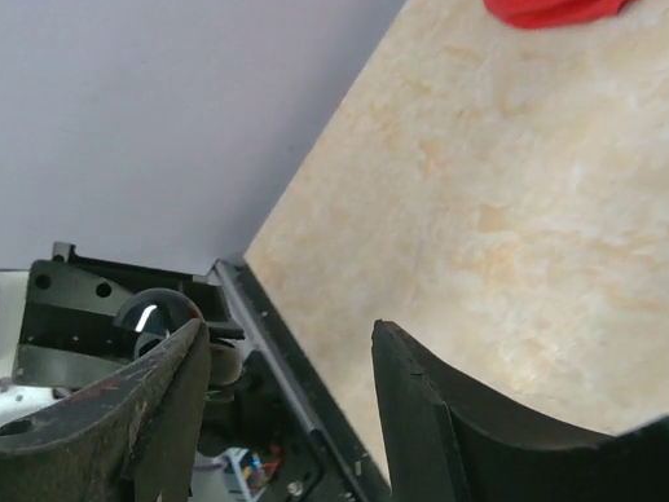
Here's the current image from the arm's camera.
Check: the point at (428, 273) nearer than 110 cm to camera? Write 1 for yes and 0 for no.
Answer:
1
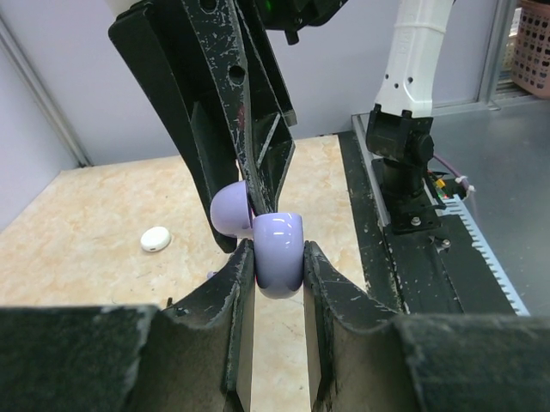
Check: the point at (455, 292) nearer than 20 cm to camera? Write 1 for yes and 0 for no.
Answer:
0
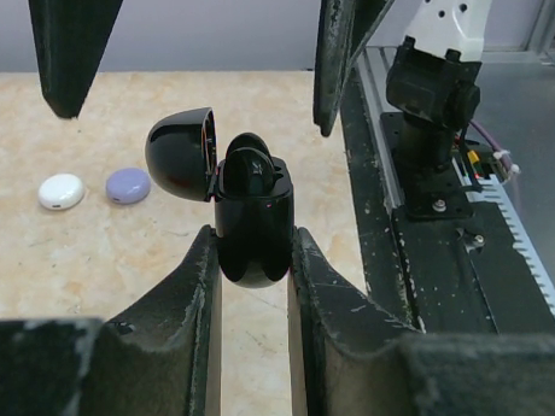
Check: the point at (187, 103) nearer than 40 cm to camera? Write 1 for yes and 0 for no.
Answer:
0
